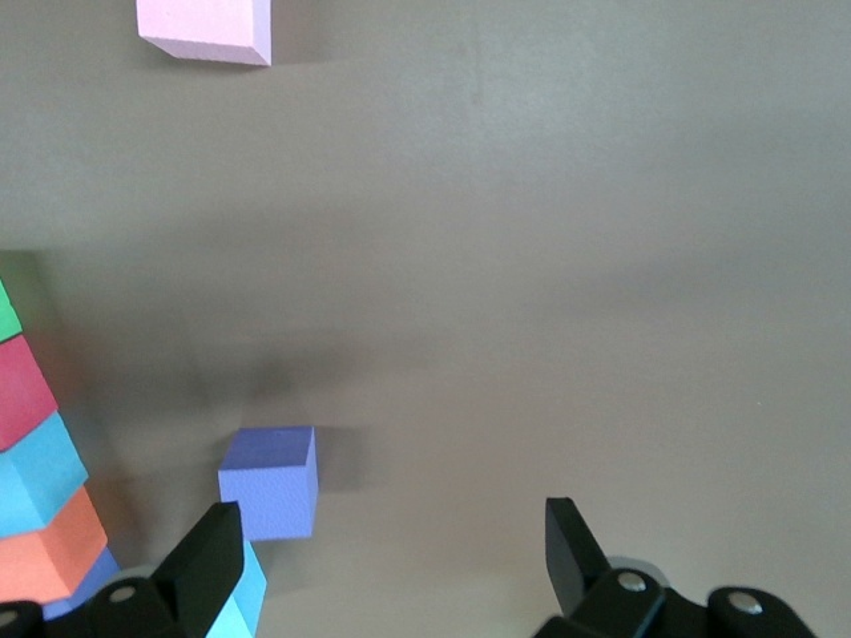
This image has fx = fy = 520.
<question>Need the vertical delta between the gripper's pointing axis and the orange block located at (x=45, y=564) in gripper coordinates. Use cm.</question>
<answer>Down by 13.2 centimeters.</answer>
<question>Which is closest to the gripper fingers — the purple block located at (x=267, y=472) or the blue block located at (x=43, y=472)?</question>
<answer>The purple block.</answer>
<question>The gripper should point straight at the green block located at (x=9, y=326). How far must it move in each in-plane direction (cm)?</question>
<answer>Left by 27.9 centimeters / up by 3.4 centimeters.</answer>
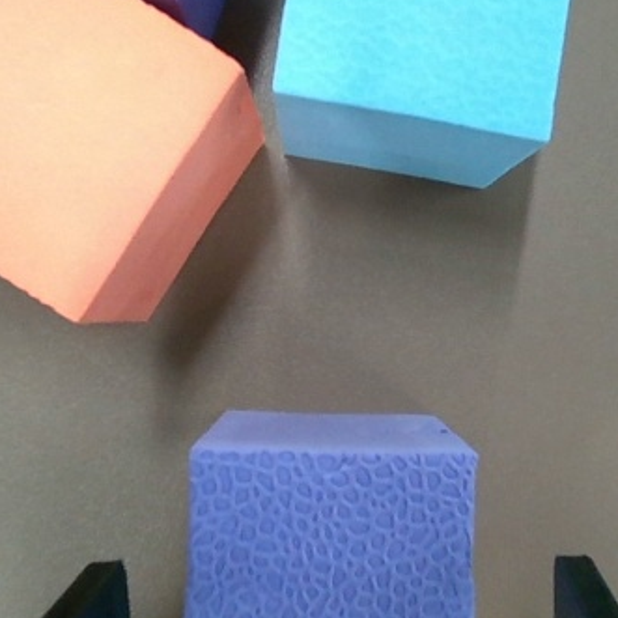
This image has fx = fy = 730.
<question>Need the vertical delta between the gripper's pointing axis and the orange block located at (x=42, y=118) in gripper coordinates. Use cm.</question>
<answer>Up by 9.9 centimeters.</answer>
